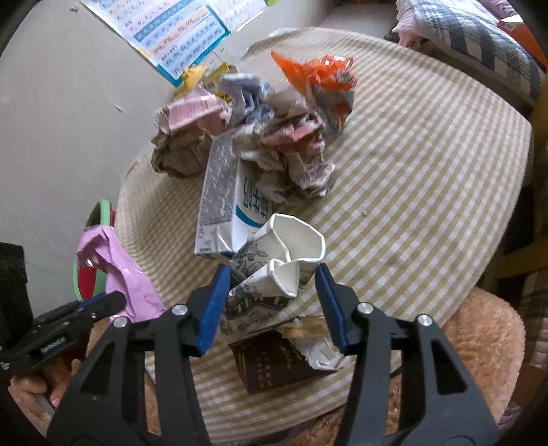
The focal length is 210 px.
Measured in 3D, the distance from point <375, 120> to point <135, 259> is 34.1 cm.
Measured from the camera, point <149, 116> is 58.2 cm away.
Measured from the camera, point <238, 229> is 13.8 cm away.
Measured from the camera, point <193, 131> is 21.0 cm away.
